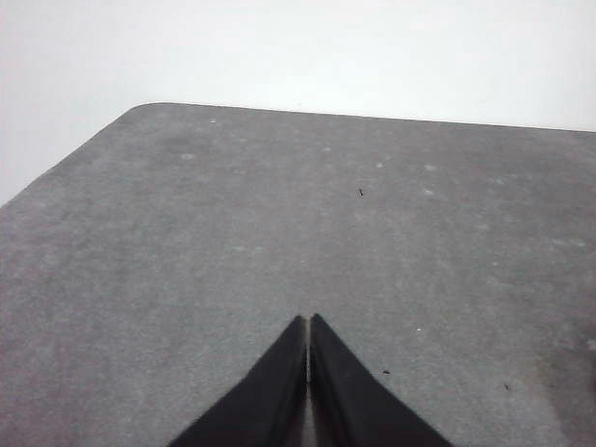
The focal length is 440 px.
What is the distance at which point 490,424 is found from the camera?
239mm

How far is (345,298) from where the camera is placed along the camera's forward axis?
32.3 cm

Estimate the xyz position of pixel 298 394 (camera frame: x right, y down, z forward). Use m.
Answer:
(0.000, 0.039, 0.100)

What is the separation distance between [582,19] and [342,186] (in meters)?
0.46

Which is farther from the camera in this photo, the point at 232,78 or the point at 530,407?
the point at 232,78

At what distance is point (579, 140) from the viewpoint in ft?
2.16

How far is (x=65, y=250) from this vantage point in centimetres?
35.8

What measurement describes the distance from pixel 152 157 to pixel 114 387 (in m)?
0.33

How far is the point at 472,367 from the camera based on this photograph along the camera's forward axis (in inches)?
10.72

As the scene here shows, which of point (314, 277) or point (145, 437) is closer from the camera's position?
point (145, 437)

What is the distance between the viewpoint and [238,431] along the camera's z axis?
71 mm

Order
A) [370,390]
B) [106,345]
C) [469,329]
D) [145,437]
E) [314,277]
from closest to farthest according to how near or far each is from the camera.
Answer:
[370,390], [145,437], [106,345], [469,329], [314,277]

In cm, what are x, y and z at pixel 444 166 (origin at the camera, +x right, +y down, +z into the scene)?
(18.5, -7.2, 54.8)

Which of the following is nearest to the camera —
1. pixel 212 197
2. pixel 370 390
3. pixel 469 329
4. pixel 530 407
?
pixel 370 390

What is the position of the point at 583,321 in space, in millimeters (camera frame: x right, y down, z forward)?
(206, 71, 313)

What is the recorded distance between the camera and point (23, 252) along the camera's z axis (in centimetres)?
35.3

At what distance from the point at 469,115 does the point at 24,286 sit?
0.64 metres

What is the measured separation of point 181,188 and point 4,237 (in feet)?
0.52

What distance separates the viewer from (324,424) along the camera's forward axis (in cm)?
9.6

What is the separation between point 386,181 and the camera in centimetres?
50.0

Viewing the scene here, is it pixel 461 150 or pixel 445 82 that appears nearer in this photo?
pixel 461 150

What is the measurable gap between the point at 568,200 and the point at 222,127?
1.472 ft

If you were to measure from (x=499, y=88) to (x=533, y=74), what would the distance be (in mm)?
52
